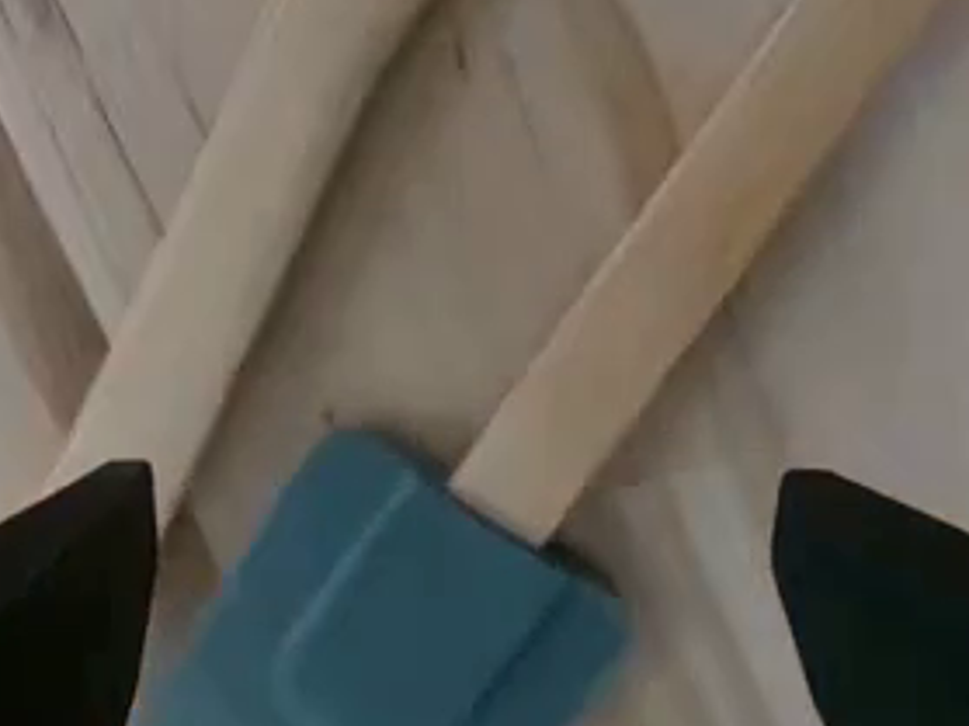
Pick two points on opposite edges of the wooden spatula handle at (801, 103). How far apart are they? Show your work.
Physical span ~ 1.7 cm
Endpoints: (747, 64), (843, 133)
Span in the image = sqrt((843 - 747)**2 + (133 - 64)**2) = 118 px
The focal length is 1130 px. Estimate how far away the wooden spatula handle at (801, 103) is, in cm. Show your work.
Distance = focal length * physical span / span in the image = 1130 * 1.7 / 118 = 16.3 cm
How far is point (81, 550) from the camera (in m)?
0.086
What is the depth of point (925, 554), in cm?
8.4
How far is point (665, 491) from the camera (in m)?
0.181
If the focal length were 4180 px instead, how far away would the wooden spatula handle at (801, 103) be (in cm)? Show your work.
Distance = focal length * physical span / span in the image = 4180 * 1.7 / 118 = 60.2 cm
